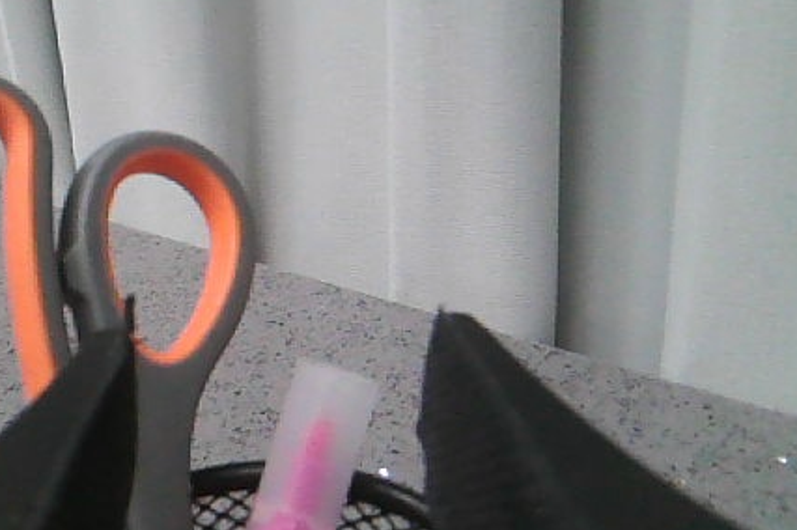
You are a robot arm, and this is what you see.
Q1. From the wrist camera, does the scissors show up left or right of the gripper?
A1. Left

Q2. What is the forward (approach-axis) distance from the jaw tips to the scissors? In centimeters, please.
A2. Approx. 4.5 centimetres

